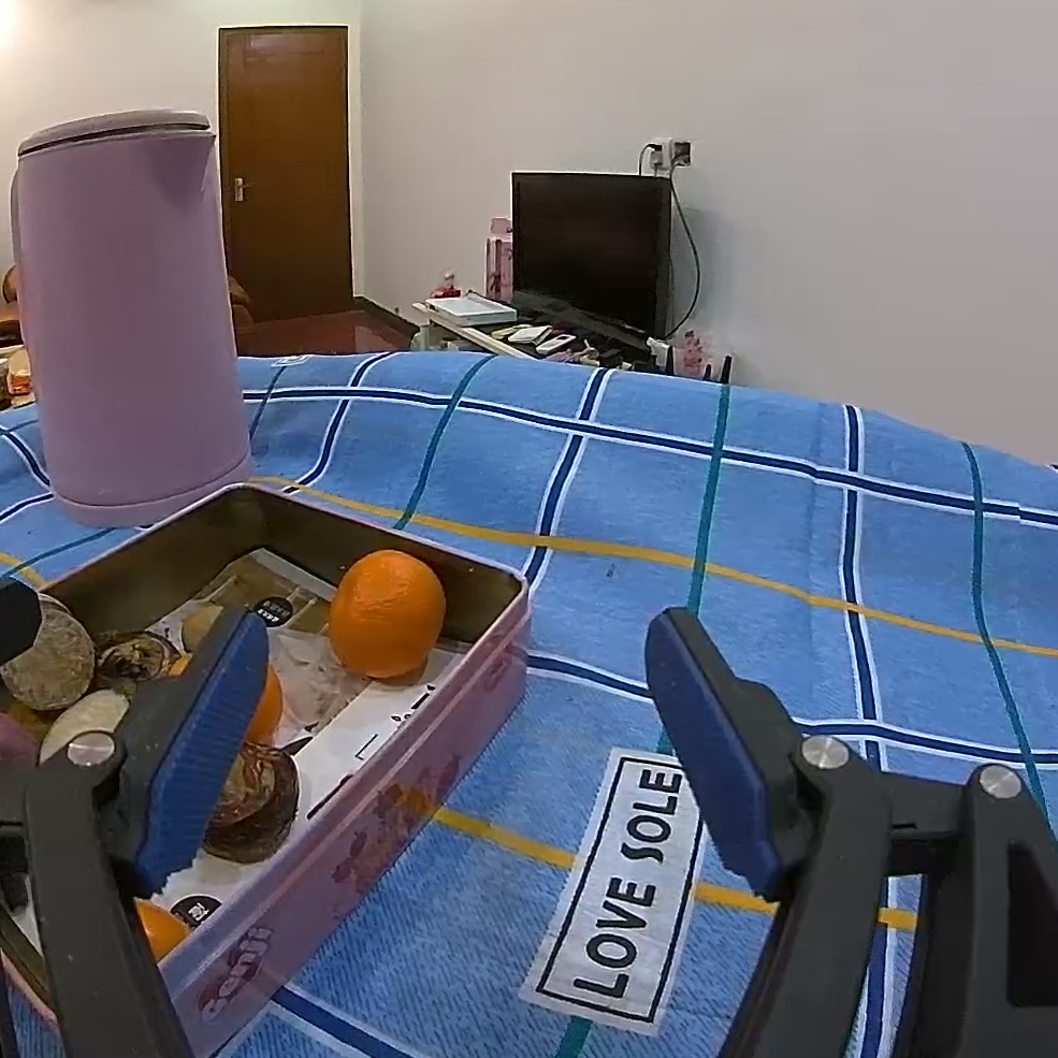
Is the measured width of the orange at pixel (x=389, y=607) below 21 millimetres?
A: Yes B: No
B

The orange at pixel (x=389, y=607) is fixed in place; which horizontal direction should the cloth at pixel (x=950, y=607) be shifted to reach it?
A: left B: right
A

